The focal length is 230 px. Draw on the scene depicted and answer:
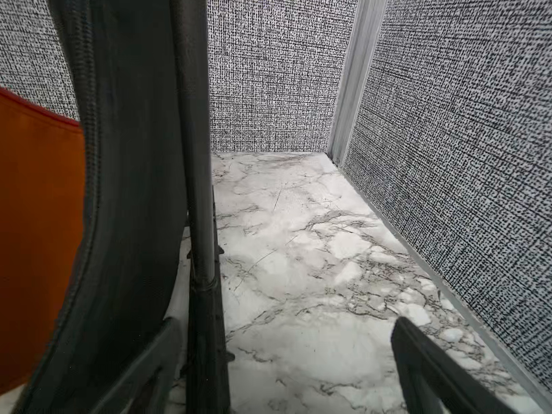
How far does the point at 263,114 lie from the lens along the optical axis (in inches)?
18.91

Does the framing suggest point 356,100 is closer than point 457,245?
No

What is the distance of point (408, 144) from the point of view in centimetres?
36.4

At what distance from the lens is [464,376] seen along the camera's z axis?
0.065 meters

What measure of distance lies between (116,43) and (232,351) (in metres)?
0.191

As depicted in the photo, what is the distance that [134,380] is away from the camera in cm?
6.9

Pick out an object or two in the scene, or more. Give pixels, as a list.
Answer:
- black bag [126,179]

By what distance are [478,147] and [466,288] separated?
0.552ft

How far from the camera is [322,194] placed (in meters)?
0.384

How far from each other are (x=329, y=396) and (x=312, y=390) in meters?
0.013

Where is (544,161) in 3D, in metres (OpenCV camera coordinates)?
(0.260, -0.041, 0.208)

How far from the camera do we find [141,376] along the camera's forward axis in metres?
0.071

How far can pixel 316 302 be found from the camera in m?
0.224

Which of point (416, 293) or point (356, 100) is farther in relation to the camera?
point (356, 100)

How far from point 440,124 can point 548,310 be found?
0.740 ft

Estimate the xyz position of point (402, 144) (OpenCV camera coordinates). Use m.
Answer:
(0.214, -0.099, 0.376)

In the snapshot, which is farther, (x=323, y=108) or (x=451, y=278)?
(x=323, y=108)

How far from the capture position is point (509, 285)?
9.57 inches
